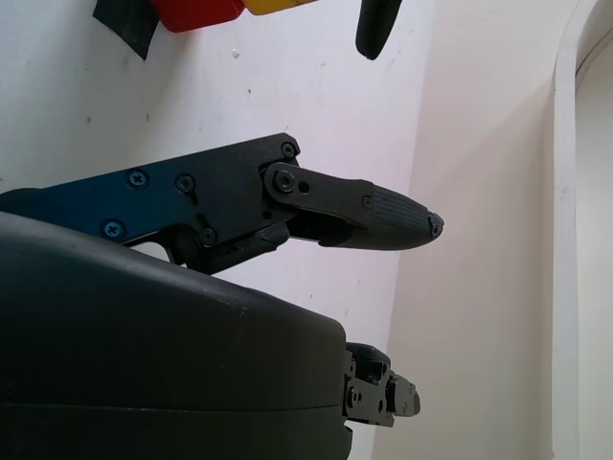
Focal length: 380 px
the spot at (79, 207) range from camera: 7.2cm.
the spot at (549, 394) observed depth: 69.3cm.
point-to-point distance the spot at (548, 40)–the spot at (549, 394): 77.7cm.
depth to the spot at (548, 40): 87.1cm.
the spot at (79, 207) to the spot at (243, 246) dist: 3.5cm.
the spot at (243, 246) vs the spot at (388, 439) closest: The spot at (243, 246).
the spot at (302, 132) observed depth: 35.3cm.
lens-to-spot at (503, 184) distance: 83.9cm.
